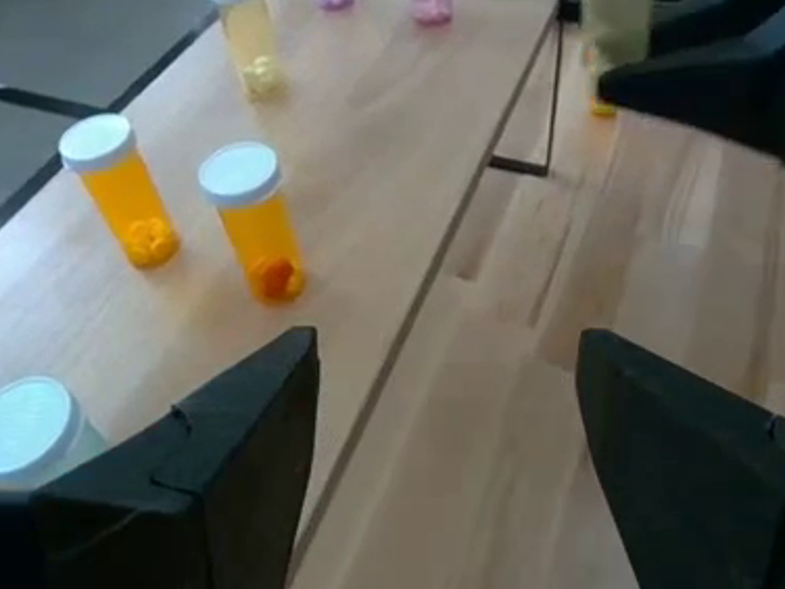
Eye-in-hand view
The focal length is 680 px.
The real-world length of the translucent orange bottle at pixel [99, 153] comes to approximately 2.5 in.
